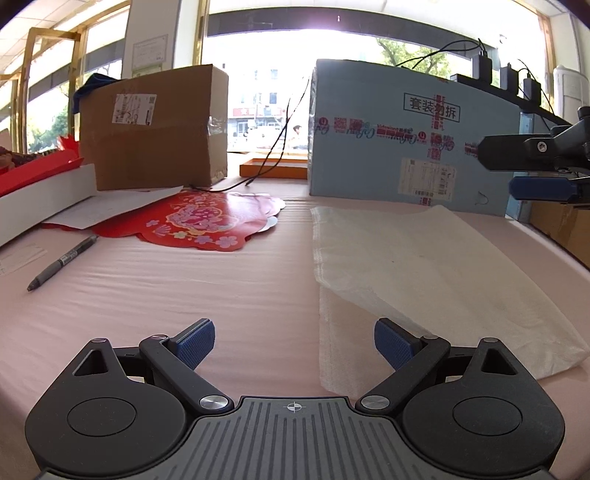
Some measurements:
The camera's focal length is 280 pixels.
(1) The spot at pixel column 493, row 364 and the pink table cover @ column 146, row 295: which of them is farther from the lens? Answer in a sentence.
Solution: Between the pink table cover @ column 146, row 295 and the spot at pixel column 493, row 364, the one that lies farther from the camera is the pink table cover @ column 146, row 295.
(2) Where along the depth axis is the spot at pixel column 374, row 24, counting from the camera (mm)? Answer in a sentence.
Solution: The depth of the spot at pixel column 374, row 24 is 2506mm.
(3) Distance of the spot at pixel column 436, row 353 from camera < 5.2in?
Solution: Yes
